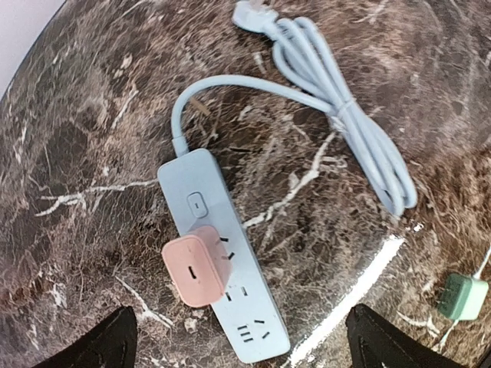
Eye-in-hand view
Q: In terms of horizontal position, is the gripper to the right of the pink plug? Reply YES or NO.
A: YES.
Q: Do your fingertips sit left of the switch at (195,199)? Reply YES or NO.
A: NO.
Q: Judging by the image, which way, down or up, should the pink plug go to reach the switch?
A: up
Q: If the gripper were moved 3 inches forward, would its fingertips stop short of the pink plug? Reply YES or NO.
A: NO.
